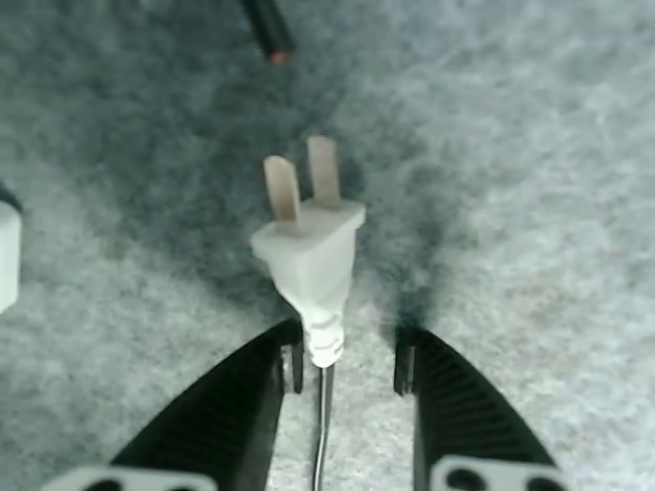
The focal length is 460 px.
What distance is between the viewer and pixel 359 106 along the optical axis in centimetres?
9.0

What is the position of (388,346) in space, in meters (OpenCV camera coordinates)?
(0.012, 0.026, 0.118)

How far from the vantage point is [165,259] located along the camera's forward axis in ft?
0.351

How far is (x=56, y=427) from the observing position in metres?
0.133

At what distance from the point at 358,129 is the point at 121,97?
0.156ft

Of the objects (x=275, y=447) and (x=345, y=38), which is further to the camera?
(x=275, y=447)

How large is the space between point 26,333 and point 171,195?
5.8 cm

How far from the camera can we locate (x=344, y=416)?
0.130 metres

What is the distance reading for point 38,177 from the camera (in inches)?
3.89

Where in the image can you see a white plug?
(307,246)

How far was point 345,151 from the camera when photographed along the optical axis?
95 mm

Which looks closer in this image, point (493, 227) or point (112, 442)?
point (493, 227)

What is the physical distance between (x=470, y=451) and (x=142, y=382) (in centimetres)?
8.8

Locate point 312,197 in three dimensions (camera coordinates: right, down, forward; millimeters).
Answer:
(-6, -10, 100)

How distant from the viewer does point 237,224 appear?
10.3 cm

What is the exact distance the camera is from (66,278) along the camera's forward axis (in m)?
0.111

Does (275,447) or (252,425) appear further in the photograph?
(275,447)

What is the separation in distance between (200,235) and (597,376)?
10.5cm
